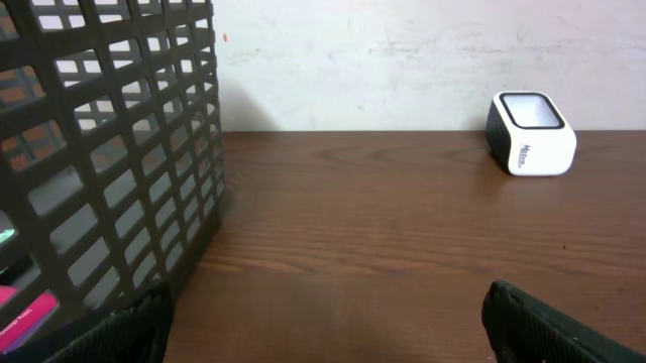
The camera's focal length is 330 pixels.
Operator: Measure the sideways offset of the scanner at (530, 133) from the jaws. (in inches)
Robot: 10.7 to the right
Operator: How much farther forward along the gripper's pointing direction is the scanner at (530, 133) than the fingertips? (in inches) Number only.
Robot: 13.7
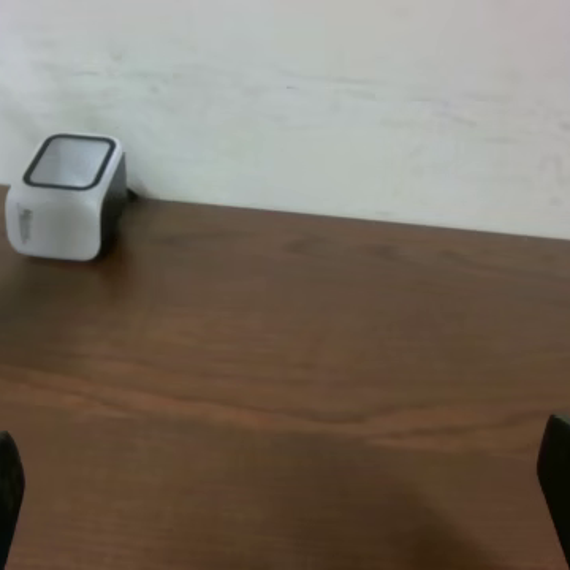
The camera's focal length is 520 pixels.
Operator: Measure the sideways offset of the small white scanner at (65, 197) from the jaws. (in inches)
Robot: 7.2 to the left
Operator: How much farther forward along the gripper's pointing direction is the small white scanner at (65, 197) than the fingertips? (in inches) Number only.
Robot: 14.6
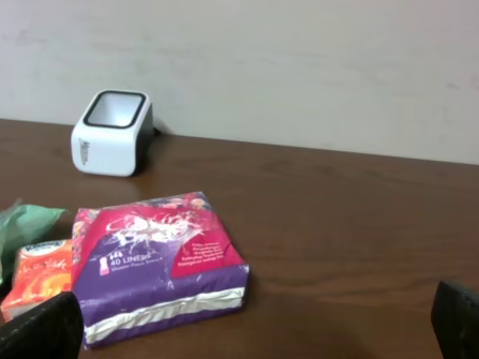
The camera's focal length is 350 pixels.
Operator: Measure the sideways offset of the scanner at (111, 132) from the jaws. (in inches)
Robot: 7.2 to the left
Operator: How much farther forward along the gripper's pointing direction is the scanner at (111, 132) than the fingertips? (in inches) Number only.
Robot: 14.7
